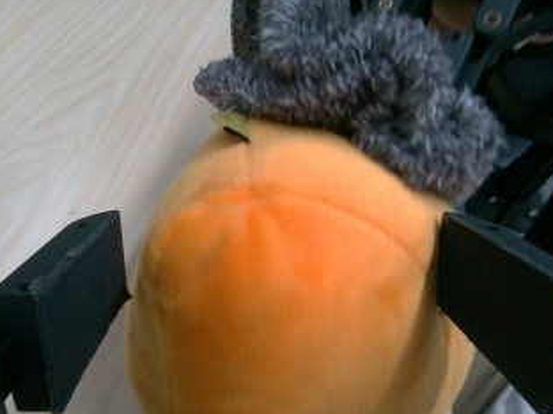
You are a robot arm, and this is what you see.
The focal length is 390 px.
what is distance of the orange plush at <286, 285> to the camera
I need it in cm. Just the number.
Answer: 7.2
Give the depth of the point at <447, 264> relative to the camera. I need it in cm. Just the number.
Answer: 9.1
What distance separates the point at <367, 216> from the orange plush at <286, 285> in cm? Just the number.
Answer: 2.3
